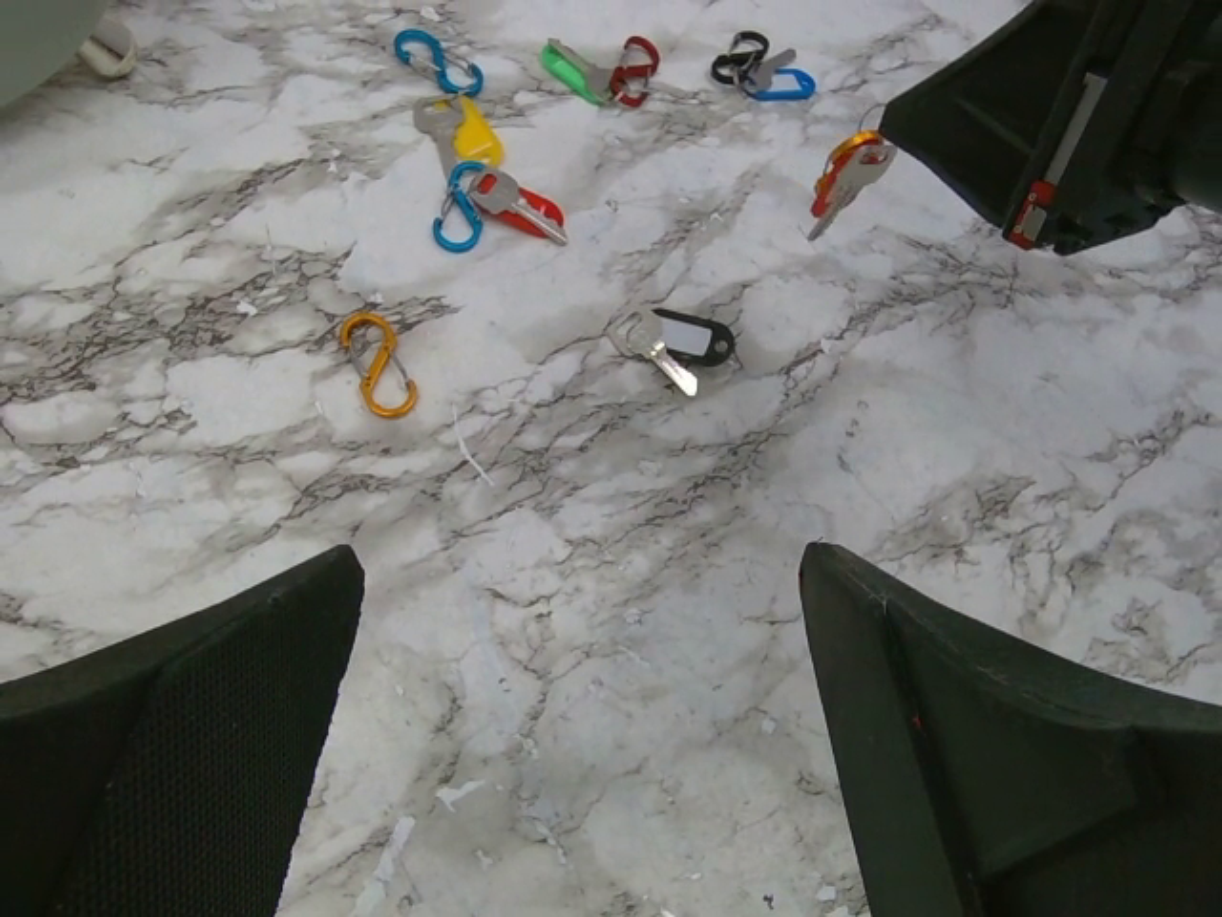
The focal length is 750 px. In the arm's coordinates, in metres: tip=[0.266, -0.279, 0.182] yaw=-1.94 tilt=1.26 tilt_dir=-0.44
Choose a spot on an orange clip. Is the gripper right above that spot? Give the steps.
Orange clip: at (358, 319)
Going straight down, the gripper lands at: (506, 667)
Offset right in the image ≈ -0.074 m
Offset up in the image ≈ 0.147 m
Image right, in the arm's axes = (cos(yaw), sin(yaw)) = (cos(-1.94), sin(-1.94)) = (-0.361, -0.933)
Image up, in the arm's axes = (-sin(yaw), cos(yaw)) = (0.933, -0.361)
Move = offset right × image right + offset up × image up = -0.074 × (-0.361, -0.933) + 0.147 × (0.933, -0.361) = (0.164, 0.016) m
Goal = tip + move = (0.266, -0.279) + (0.164, 0.016) = (0.430, -0.263) m
Length of the move = √(0.164² + 0.016²) = 0.165 m
Lined up (within 0.02 m)? 0.165 ≥ 0.02, so no
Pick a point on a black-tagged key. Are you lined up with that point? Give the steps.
Black-tagged key: at (701, 342)
Going straight down, the gripper lands at: (506, 667)
Offset right in the image ≈ 0.083 m
Offset up in the image ≈ 0.149 m
Image right, in the arm's axes = (cos(yaw), sin(yaw)) = (cos(-1.94), sin(-1.94)) = (-0.361, -0.933)
Image up, in the arm's axes = (-sin(yaw), cos(yaw)) = (0.933, -0.361)
Move = offset right × image right + offset up × image up = 0.083 × (-0.361, -0.933) + 0.149 × (0.933, -0.361) = (0.109, -0.131) m
Goal = tip + move = (0.266, -0.279) + (0.109, -0.131) = (0.375, -0.410) m
Length of the move = √(0.109² + (-0.131)²) = 0.170 m
Lined up (within 0.02 m)? 0.170 ≥ 0.02, so no
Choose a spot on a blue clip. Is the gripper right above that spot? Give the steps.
Blue clip: at (405, 37)
Going straight down, the gripper lands at: (506, 667)
Offset right in the image ≈ -0.071 m
Offset up in the image ≈ 0.319 m
Image right, in the arm's axes = (cos(yaw), sin(yaw)) = (cos(-1.94), sin(-1.94)) = (-0.361, -0.933)
Image up, in the arm's axes = (-sin(yaw), cos(yaw)) = (0.933, -0.361)
Move = offset right × image right + offset up × image up = -0.071 × (-0.361, -0.933) + 0.319 × (0.933, -0.361) = (0.323, -0.049) m
Goal = tip + move = (0.266, -0.279) + (0.323, -0.049) = (0.589, -0.328) m
Length of the move = √(0.323² + (-0.049)²) = 0.327 m
Lined up (within 0.02 m)? 0.327 ≥ 0.02, so no
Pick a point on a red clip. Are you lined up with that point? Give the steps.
Red clip: at (631, 75)
Going straight down, the gripper lands at: (506, 667)
Offset right in the image ≈ 0.052 m
Offset up in the image ≈ 0.321 m
Image right, in the arm's axes = (cos(yaw), sin(yaw)) = (cos(-1.94), sin(-1.94)) = (-0.361, -0.933)
Image up, in the arm's axes = (-sin(yaw), cos(yaw)) = (0.933, -0.361)
Move = offset right × image right + offset up × image up = 0.052 × (-0.361, -0.933) + 0.321 × (0.933, -0.361) = (0.281, -0.164) m
Goal = tip + move = (0.266, -0.279) + (0.281, -0.164) = (0.547, -0.443) m
Length of the move = √(0.281² + (-0.164)²) = 0.325 m
Lined up (within 0.02 m)? 0.325 ≥ 0.02, so no
